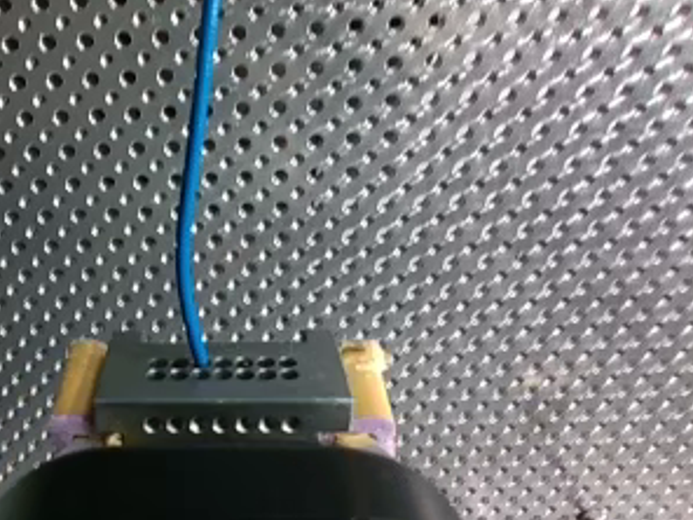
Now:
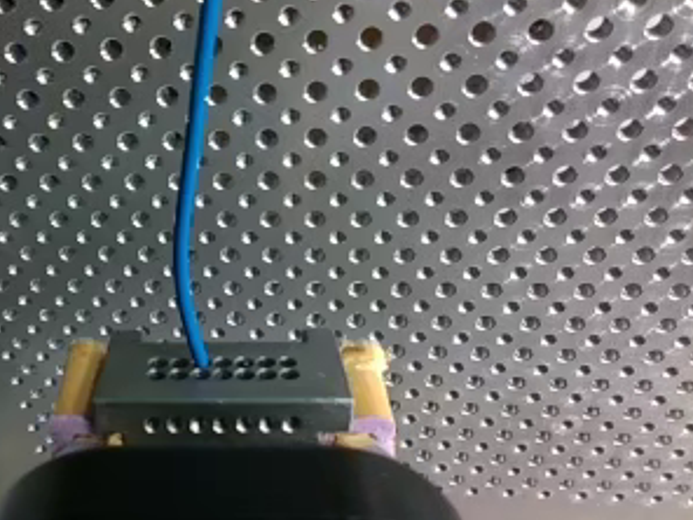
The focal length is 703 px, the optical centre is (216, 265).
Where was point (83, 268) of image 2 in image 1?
out of view
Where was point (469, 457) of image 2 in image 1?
out of view
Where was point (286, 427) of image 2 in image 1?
moved
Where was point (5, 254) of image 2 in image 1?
out of view
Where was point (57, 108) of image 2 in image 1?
out of view
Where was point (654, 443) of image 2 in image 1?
out of view
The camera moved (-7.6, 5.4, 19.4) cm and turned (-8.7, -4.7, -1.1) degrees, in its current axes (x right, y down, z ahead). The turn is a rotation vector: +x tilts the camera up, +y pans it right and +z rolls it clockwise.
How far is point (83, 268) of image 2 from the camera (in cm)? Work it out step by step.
Match in image 1: out of view, so can't triangulate
Depth by eye ≈ 34.9 cm
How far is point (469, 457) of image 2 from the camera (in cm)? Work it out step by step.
Match in image 1: out of view, so can't triangulate
Depth by eye ≈ 39.8 cm
